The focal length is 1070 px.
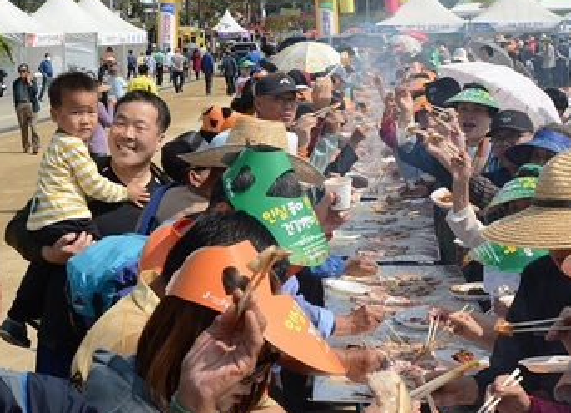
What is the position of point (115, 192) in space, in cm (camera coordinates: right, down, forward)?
(-78, -7, 494)

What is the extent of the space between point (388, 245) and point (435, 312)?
2.34m

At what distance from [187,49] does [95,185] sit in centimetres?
4381

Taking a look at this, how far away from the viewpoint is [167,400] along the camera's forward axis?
224cm

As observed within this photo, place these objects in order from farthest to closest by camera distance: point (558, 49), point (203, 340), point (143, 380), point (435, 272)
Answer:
point (558, 49), point (435, 272), point (143, 380), point (203, 340)

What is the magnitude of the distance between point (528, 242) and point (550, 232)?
0.29 feet

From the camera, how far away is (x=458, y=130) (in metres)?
5.77

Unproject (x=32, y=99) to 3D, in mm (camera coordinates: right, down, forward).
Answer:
(-4818, -2051, 20436)

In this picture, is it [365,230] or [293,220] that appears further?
[365,230]

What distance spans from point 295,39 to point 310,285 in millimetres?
15906

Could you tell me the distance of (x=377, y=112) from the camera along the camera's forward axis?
572 inches

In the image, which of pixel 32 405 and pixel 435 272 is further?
pixel 435 272

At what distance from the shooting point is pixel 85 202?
4.88 metres

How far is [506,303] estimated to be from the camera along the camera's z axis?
4000 millimetres

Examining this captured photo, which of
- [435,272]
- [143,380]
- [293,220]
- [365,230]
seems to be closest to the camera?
[143,380]

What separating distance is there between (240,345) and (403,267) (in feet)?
13.3

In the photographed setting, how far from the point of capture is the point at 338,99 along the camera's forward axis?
10377 millimetres

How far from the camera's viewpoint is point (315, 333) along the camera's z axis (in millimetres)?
2278

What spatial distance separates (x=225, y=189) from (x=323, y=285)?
1.62 m

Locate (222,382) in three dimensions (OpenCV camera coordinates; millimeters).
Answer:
(-110, 306, 1886)

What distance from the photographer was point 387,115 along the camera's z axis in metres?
10.3

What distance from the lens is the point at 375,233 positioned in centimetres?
721

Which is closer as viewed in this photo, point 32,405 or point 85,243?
point 32,405
